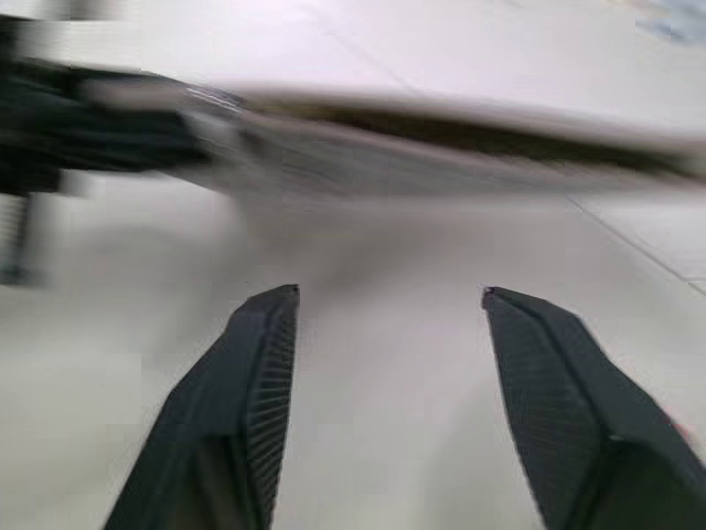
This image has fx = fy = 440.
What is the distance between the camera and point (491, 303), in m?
About 0.099 meters

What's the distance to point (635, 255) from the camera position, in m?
About 0.249 meters

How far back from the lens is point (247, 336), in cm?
About 7.2 centimeters

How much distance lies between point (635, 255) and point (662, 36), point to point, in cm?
About 33.8 centimeters

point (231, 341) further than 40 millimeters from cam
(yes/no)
Yes

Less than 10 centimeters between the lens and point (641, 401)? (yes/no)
Yes

